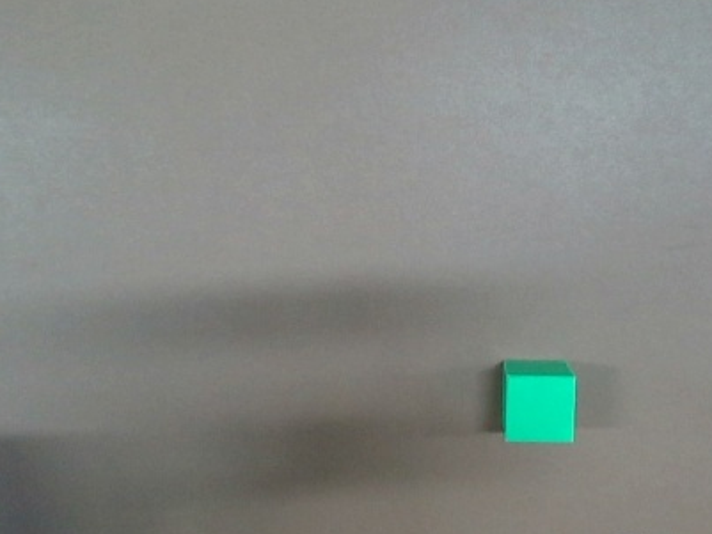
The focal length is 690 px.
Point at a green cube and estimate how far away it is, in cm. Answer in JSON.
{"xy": [542, 387], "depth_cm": 34.6}
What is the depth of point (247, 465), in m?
0.39
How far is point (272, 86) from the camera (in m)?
0.35
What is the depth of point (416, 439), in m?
0.39
